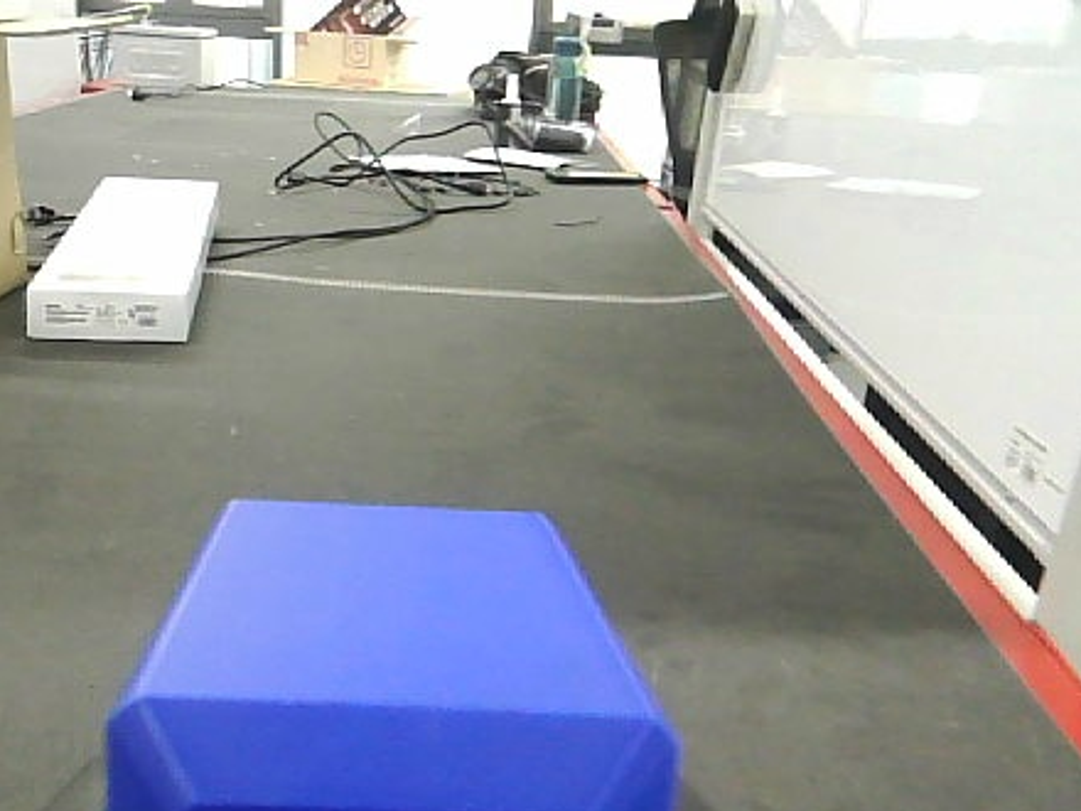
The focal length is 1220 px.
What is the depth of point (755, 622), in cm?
66.3
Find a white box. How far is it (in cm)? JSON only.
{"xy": [124, 276], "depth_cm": 111.1}
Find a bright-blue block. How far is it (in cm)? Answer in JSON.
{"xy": [384, 723], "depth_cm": 9.4}
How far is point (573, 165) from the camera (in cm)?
217.8
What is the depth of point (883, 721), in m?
0.579
